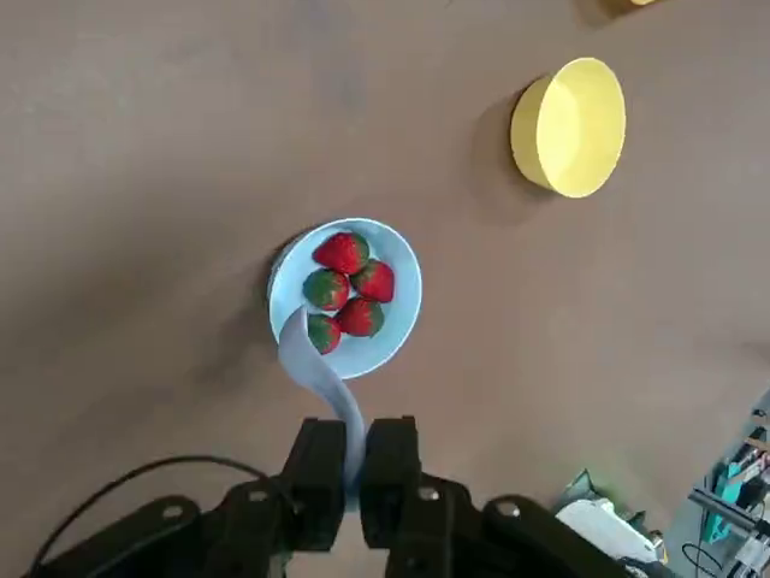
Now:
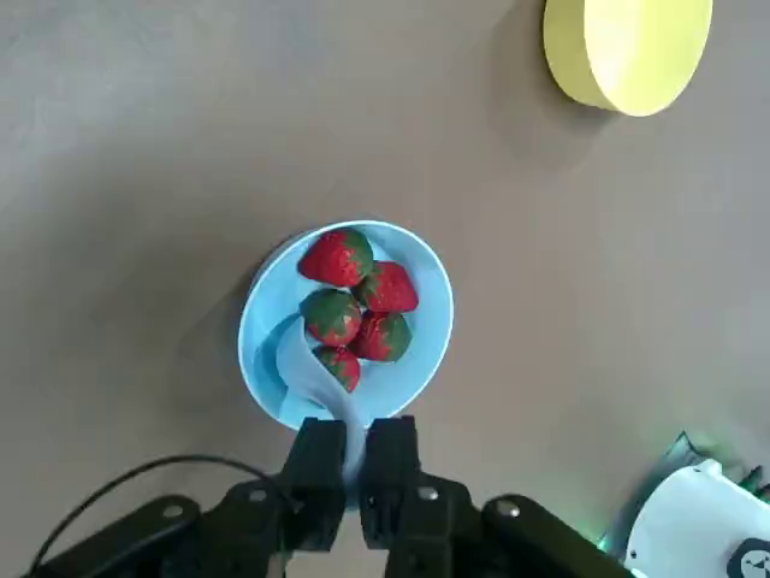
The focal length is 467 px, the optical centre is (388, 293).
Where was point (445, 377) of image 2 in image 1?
[402, 369]
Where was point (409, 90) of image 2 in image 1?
[413, 147]
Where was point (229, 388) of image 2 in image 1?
[240, 335]
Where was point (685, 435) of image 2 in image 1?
[587, 473]
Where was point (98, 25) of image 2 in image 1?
[221, 62]
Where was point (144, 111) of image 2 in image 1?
[235, 121]
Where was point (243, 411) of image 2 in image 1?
[246, 357]
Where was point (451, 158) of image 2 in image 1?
[434, 200]
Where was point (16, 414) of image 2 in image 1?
[86, 316]
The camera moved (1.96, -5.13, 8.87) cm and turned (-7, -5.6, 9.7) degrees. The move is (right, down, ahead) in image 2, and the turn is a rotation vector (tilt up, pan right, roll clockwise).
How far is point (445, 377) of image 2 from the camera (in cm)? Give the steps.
Same point in image 1: (402, 369)
Lens distortion: small
Corrected for the turn = (402, 369) rotated by (7, 5.6, -9.7) degrees = (455, 305)
Disparity in y = 305 - 377 = -72 px
Pixels from centre = 305 - 293 = 12 px
Depth = (focal length * move down - pixels from centre * move ahead) / disparity = (467 * (-5.13) - 12 * 8.87) / (-72) = (-2395.71 - 106.44) / (-72) = -2502.15 / (-72) = 34.8 cm
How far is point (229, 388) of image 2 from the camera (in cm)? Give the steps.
Same point in image 1: (240, 335)
Lens distortion: small
Corrected for the turn = (240, 335) rotated by (7, 5.6, -9.7) degrees = (294, 298)
Disparity in y = 298 - 388 = -90 px
Pixels from centre = 298 - 293 = 5 px
Depth = (focal length * move down - pixels from centre * move ahead) / disparity = (467 * (-5.13) - 5 * 8.87) / (-90) = (-2395.71 - 44.35) / (-90) = -2440.06 / (-90) = 27.1 cm
